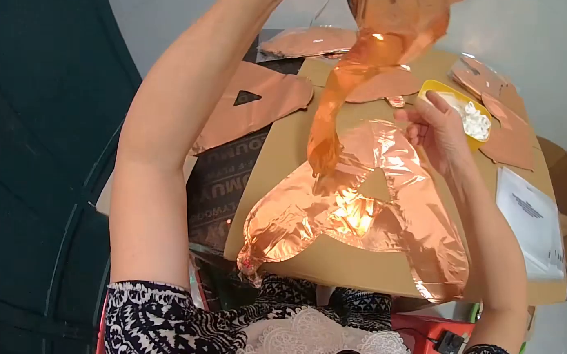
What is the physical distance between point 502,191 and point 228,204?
1.898 ft

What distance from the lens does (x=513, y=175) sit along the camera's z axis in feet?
1.319

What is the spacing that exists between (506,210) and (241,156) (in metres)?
0.582

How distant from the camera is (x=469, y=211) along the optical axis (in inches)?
10.24

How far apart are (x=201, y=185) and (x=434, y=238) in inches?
17.84

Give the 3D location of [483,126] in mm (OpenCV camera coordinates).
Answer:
(449, -124, 430)

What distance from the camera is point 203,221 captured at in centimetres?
44.8

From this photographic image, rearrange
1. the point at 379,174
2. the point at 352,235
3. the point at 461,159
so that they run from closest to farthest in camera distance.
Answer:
the point at 461,159, the point at 352,235, the point at 379,174

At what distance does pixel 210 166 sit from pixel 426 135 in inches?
16.11

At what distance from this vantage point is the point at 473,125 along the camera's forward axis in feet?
1.400

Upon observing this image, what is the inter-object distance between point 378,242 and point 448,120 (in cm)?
22.3

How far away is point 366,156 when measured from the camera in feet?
1.551

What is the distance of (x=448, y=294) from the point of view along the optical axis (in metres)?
0.320

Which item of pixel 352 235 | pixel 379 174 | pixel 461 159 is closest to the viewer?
pixel 461 159

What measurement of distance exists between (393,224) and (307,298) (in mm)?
320

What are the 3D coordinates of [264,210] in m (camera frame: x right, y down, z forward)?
(-0.034, 0.059, 0.435)

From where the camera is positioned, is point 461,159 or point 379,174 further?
point 379,174

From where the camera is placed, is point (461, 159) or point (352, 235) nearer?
point (461, 159)

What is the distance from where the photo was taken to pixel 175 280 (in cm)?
17.9

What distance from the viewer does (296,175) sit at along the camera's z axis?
18.33 inches

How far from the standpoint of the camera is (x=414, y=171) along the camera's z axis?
17.45 inches

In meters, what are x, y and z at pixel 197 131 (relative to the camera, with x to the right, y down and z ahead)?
(-0.083, -0.043, 0.228)
